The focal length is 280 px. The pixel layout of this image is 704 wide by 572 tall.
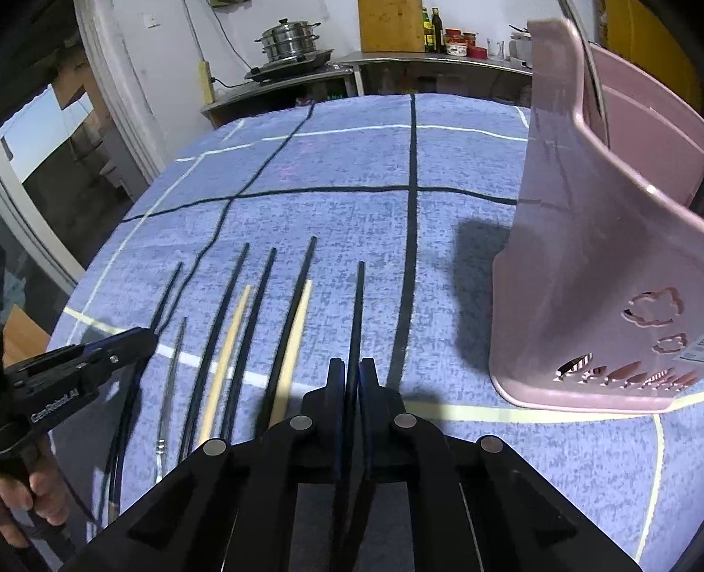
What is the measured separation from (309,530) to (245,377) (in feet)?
0.278

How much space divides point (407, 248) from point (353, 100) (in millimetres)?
355

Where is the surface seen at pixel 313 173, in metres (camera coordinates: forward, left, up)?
(0.246, 0.036, 0.106)

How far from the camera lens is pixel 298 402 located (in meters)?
0.122

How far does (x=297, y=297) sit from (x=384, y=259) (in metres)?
0.057

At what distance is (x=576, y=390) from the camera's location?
86 mm

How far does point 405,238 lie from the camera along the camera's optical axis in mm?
173

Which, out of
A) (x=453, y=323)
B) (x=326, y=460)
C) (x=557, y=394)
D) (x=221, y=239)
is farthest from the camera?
(x=221, y=239)

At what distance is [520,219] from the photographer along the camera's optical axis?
0.109 metres

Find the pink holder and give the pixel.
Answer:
(589, 265)

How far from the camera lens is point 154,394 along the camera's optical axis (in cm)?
13.3

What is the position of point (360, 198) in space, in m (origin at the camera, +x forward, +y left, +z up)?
(0.207, -0.007, 0.067)

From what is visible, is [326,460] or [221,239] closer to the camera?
[326,460]

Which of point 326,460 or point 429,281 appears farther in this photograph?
point 429,281

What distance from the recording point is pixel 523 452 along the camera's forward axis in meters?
0.087

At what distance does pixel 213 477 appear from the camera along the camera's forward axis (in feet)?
0.160

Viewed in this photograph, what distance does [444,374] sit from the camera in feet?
0.388

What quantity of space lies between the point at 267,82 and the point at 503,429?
4.352 feet
